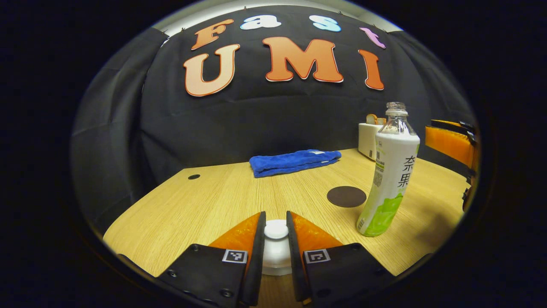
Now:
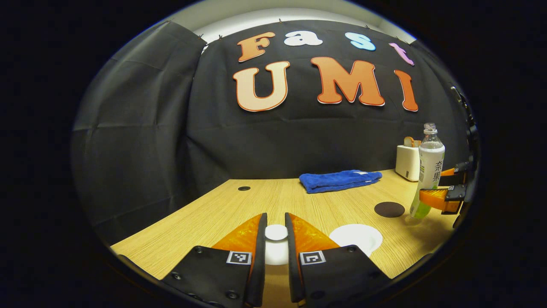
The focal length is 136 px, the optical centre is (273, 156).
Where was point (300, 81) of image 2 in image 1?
[249, 61]
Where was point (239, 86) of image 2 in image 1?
[188, 73]
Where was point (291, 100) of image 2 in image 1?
[238, 81]
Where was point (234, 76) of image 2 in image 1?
[184, 64]
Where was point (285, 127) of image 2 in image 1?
[231, 109]
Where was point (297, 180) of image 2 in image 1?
[248, 164]
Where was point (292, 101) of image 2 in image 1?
[239, 81]
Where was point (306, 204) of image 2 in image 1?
[249, 190]
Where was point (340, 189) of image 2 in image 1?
[292, 172]
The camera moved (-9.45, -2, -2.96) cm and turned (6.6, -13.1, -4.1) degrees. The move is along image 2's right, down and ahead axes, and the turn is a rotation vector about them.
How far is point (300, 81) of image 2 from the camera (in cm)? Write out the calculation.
Match in image 1: (249, 61)
Lens distortion: too large to triangulate
Depth by eye: about 56.3 cm
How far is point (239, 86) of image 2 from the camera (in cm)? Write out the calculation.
Match in image 1: (188, 73)
Lens distortion: too large to triangulate
Depth by eye: about 63.0 cm
